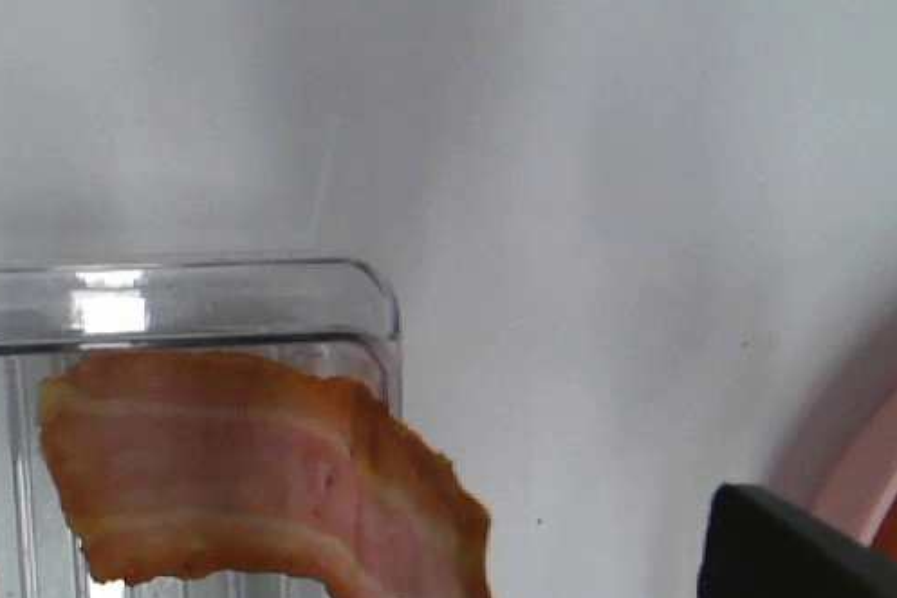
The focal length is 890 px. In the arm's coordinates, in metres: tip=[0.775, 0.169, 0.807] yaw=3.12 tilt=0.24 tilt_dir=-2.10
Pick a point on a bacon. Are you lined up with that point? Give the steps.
Bacon: at (278, 504)
Spot straight below the gripper: (304, 431)
Gap right in the image ~ -0.005 m
Gap up in the image ~ -0.017 m
Image right, in the arm's axes = (cos(yaw), sin(yaw)) = (cos(3.12), sin(3.12)) = (-1.000, 0.022)
Image up, in the arm's axes = (-sin(yaw), cos(yaw)) = (-0.022, -1.000)
Move = gap right * image right + gap up * image up = -0.005 * (-1.000, 0.022) + (-0.017) * (-0.022, -1.000) = (0.005, 0.017) m
Goal = tip + move = (0.775, 0.169) + (0.005, 0.017) = (0.780, 0.186) m
Length of the move = sqrt(0.005**2 + 0.017**2) = 0.018 m
Lined up (within 0.02 m)? 0.018 < 0.02, so yes
